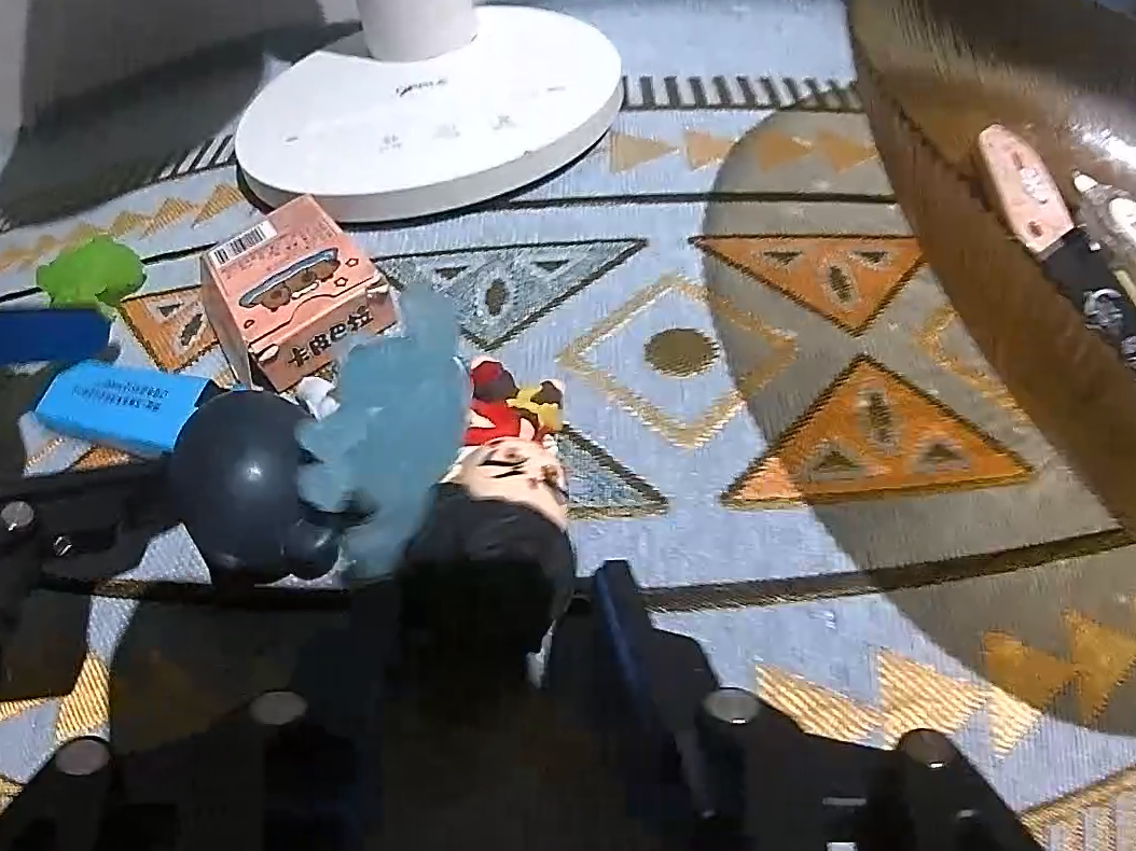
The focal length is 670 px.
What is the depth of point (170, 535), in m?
0.153
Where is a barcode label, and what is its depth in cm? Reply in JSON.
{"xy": [245, 247], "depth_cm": 18.4}
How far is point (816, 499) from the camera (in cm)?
13.4
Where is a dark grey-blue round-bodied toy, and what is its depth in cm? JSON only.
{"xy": [251, 477], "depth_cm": 12.2}
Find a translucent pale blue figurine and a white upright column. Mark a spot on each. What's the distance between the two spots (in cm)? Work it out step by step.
Translucent pale blue figurine: pixel (397, 423), depth ≈ 11.7 cm
White upright column: pixel (428, 121), depth ≈ 21.6 cm
Offset in the image plane ≈ 10.4 cm
Depth offset = 21.6 − 11.7 = 9.9 cm
Straight-line distance = √(offset in the image plane² + depth offset²) = √(10.4² + 9.9²) = 14.4 cm
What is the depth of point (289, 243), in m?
0.182
